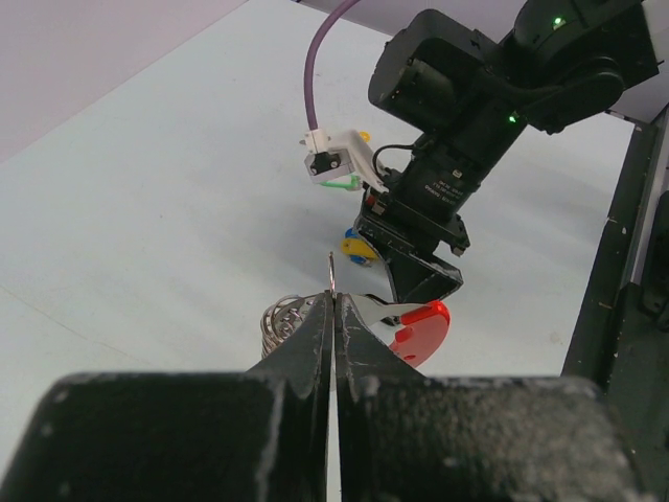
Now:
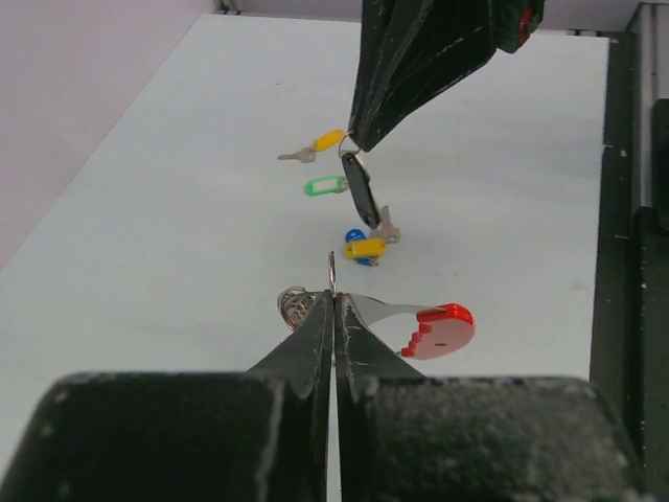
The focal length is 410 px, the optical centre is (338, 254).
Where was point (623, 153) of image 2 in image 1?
[624, 230]
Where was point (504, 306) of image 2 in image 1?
[480, 340]
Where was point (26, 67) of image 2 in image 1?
out of view
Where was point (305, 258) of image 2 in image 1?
[300, 242]
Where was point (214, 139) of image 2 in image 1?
[242, 107]
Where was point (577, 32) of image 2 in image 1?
[608, 112]
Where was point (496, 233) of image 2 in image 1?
[489, 270]
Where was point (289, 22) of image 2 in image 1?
[344, 23]
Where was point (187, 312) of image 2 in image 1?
[169, 261]
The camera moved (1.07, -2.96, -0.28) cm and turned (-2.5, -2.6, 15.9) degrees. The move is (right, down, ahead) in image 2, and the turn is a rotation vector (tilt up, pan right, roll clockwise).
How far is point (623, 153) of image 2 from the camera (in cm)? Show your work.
Same point in image 1: (624, 230)
Lens distortion: small
With the camera's turn undone = (624, 230) rotated by (2.5, 2.6, -15.9) degrees = (634, 128)
Disparity in y = 128 − 153 = -25 px
Pixels from centre = 128 − 254 = -126 px
Depth = (focal length × move down − pixels from centre × move ahead) / disparity = (410 × (-2.96) − (-126) × (-0.28)) / (-25) = (-1213.6 − 35.28) / (-25) = -1248.88 / (-25) = 50.0 cm
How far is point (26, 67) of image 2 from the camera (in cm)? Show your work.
Same point in image 1: out of view, so can't triangulate
Depth by eye ≈ 50.7 cm
